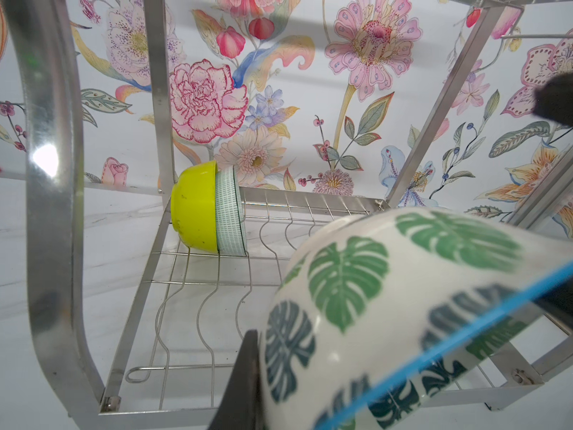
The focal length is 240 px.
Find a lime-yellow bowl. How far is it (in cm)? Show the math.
Position in the image: (193, 196)
Edges: (193, 166), (194, 247)
Apparent size = sqrt((194 - 193)^2 + (247 - 166)^2) = 81 px
Actual size ≈ 8.9 cm
Depth = focal length * actual size / apparent size = 240 * 8.9 / 81 = 26.4 cm
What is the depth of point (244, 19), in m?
0.371
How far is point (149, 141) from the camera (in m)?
0.457
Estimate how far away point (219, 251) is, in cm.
29.3
